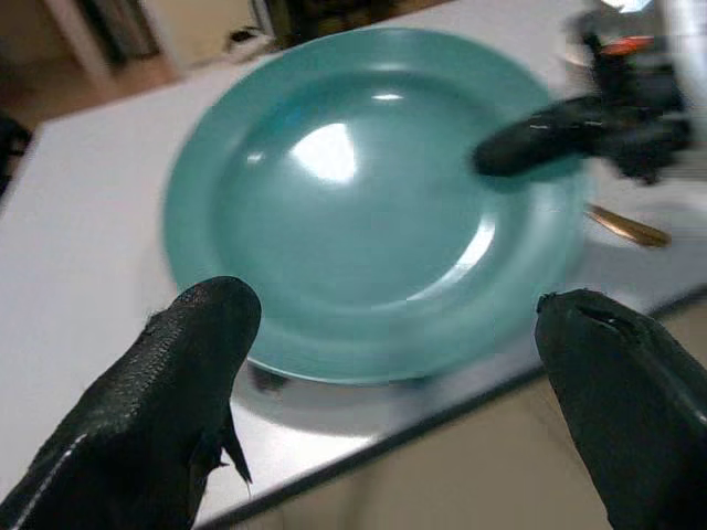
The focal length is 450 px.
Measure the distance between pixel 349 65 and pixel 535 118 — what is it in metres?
0.118

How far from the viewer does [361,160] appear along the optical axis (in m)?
0.276

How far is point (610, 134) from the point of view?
20.9 centimetres

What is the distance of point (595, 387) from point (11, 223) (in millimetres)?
548

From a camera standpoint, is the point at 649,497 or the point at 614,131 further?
the point at 614,131

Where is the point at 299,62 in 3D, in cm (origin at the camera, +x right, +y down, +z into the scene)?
(-3.6, -12.8, 28.1)

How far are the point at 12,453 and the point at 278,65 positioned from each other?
0.271 metres

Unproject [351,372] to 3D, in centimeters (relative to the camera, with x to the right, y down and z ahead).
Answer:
(-0.2, 5.0, 20.6)

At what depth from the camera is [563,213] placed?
8.67 inches

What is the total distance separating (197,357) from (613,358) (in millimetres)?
68

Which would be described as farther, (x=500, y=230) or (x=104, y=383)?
(x=500, y=230)

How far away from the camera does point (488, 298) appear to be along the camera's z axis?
21.8cm

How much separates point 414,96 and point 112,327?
0.247 m

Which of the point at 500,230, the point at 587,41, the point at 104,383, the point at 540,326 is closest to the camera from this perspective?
the point at 104,383

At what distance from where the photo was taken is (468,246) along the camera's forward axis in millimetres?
242

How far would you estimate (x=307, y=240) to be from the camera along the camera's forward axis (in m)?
0.259

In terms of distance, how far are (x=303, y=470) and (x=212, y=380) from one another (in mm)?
151

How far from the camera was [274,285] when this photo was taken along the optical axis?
9.62 inches

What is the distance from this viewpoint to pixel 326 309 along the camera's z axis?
236 millimetres

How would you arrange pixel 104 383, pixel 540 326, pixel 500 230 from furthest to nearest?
1. pixel 500 230
2. pixel 540 326
3. pixel 104 383

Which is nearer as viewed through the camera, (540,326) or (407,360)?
(540,326)

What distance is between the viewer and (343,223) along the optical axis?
0.261 metres

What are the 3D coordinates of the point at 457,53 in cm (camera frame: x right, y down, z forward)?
(6.0, -12.5, 26.4)
